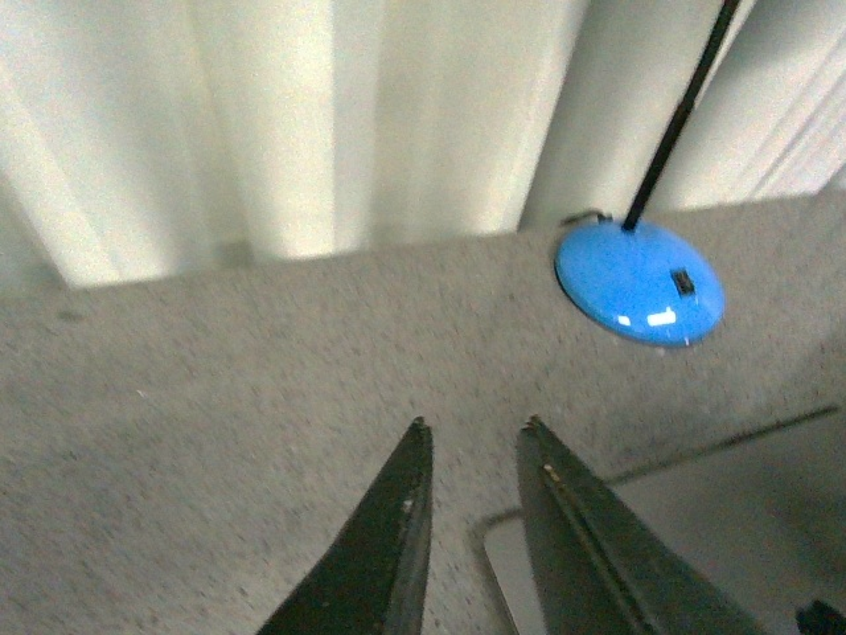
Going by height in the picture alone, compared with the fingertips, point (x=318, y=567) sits lower.
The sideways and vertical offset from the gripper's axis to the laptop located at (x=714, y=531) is 0.155 m right and 0.176 m down.
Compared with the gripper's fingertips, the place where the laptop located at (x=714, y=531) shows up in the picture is lower.
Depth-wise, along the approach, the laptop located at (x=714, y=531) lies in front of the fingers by 0.118 m.
